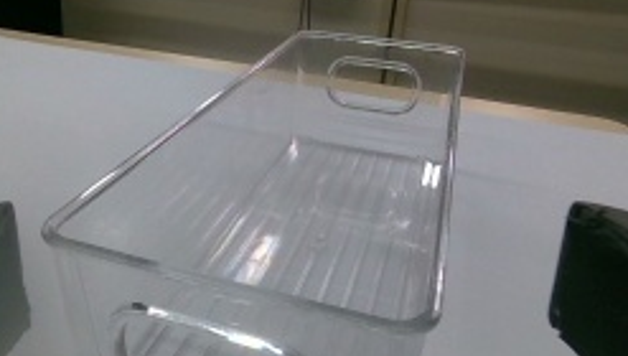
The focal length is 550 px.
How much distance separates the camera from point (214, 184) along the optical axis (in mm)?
245

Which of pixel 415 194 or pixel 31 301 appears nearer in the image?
pixel 31 301

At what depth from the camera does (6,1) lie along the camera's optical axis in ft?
3.917

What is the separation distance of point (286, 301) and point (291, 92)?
237mm

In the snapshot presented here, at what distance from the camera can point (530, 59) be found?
1.489m

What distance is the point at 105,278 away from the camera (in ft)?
0.429

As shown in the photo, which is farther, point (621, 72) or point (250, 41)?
point (250, 41)

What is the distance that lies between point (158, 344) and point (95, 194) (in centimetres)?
6.1

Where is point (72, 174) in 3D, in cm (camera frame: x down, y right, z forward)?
(-0.2, -14.2, 31.0)

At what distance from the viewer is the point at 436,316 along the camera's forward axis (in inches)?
4.61

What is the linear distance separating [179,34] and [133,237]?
5.195 ft

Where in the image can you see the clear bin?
[270,250]

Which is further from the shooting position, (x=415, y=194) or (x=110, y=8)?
(x=110, y=8)

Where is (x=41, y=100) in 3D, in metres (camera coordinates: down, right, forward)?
(-0.061, -0.212, 0.407)

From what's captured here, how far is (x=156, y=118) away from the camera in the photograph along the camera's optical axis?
395 mm

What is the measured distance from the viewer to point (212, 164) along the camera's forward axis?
0.778 feet

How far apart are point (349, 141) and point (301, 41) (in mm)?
72

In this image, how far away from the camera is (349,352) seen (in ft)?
0.402
